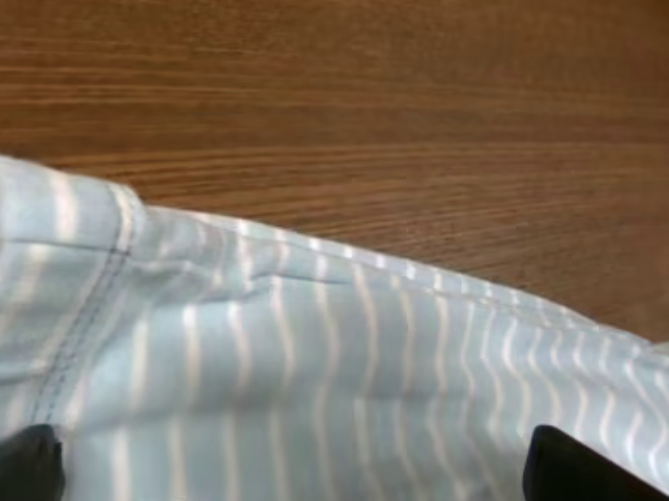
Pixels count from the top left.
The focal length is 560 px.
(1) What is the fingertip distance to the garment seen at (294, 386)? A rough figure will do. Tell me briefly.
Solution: The garment seen at (294, 386) is 29 millimetres away.
